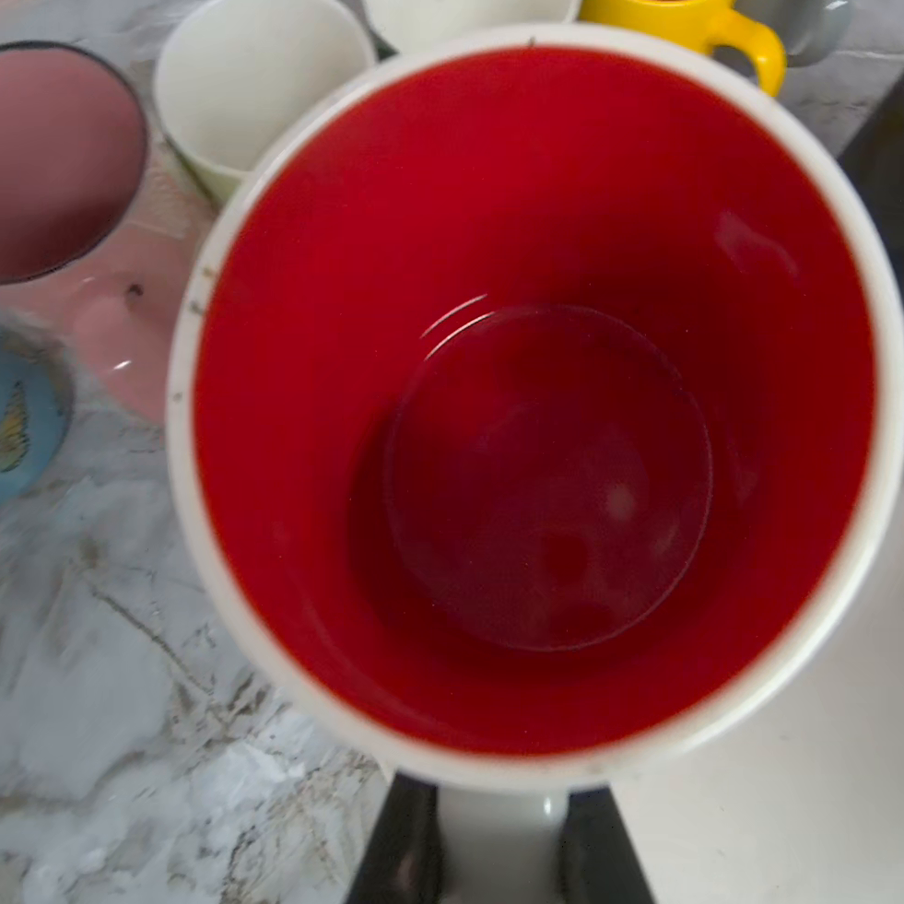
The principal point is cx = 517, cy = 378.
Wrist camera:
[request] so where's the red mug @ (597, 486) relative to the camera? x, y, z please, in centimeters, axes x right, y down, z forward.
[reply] (1.8, 1.4, 12.8)
